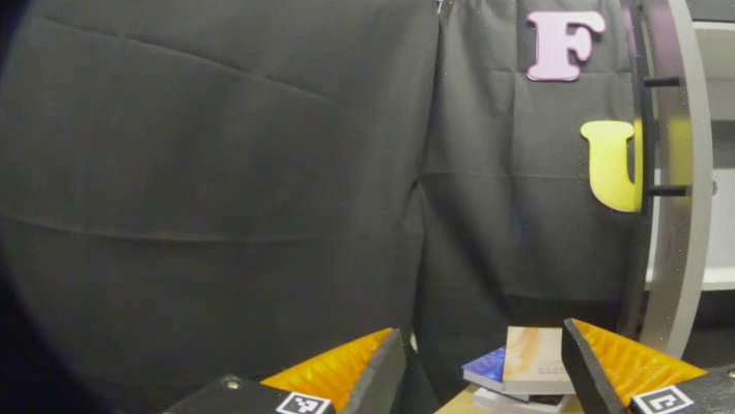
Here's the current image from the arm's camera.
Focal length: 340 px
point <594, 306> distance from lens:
844 mm.
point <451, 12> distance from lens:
1138 mm.
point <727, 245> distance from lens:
406 mm.
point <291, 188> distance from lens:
811 mm.
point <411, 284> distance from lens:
1119 mm.
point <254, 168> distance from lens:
739 mm.
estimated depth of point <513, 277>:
1016 mm.
